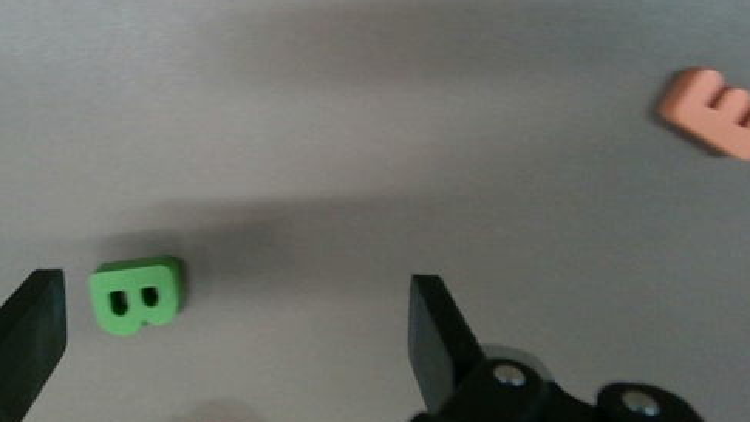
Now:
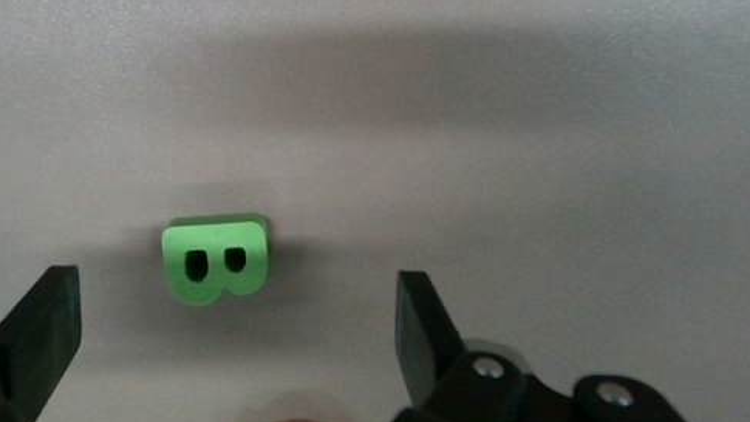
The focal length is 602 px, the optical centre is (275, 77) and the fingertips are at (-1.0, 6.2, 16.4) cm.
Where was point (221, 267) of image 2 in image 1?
[139, 303]
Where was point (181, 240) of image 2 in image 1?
[106, 282]
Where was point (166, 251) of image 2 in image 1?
[94, 290]
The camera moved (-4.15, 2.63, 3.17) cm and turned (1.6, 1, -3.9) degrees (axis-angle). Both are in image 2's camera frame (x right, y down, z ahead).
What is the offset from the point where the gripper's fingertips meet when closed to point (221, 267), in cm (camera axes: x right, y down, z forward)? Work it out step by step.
In image 1: (139, 303)
Lens distortion: small
Corrected for the turn = (139, 303) rotated by (-1.6, -1, 3.9) degrees = (110, 313)
Parallax in x = 110 - 221 = -111 px
Pixels from centre = 110 - 275 = -165 px
Depth = (focal length * move right - pixels from centre * move ahead) / parallax = (602 * (-4.15) - (-165) * 3.17) / (-111) = (-2498.3 - (-523.05)) / (-111) = -1975.25 / (-111) = 17.8 cm
Right of the camera = (x - centre x) * depth / focal length = (221 - 275) * 17.8 / 602 = -1.6 cm
Down from the camera = (y - centre y) * depth / focal length = (267 - 77) * 17.8 / 602 = 5.6 cm
From the fingertips = (right, down, depth) - fingertips = (-1.6, 5.6, 17.8) - (-1.0, 6.2, 16.4) = (-0.6, -0.6, 1.4) cm
Is that point where the fingertips would close? maybe
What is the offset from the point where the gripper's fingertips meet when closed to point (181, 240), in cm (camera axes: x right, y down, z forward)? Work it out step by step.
In image 1: (106, 282)
Lens distortion: small
Corrected for the turn = (106, 282) rotated by (-1.6, -1, 3.9) degrees = (79, 290)
Parallax in x = 79 - 181 = -102 px
Pixels from centre = 79 - 275 = -196 px
Depth = (focal length * move right - pixels from centre * move ahead) / parallax = (602 * (-4.15) - (-196) * 3.17) / (-102) = (-2498.3 - (-621.32)) / (-102) = -1876.98 / (-102) = 18.4 cm
Right of the camera = (x - centre x) * depth / focal length = (181 - 275) * 18.4 / 602 = -2.9 cm
Down from the camera = (y - centre y) * depth / focal length = (240 - 77) * 18.4 / 602 = 5.0 cm
From the fingertips = (right, down, depth) - fingertips = (-2.9, 5.0, 18.4) - (-1.0, 6.2, 16.4) = (-1.9, -1.2, 2.0) cm
Is that point where the fingertips would close? no
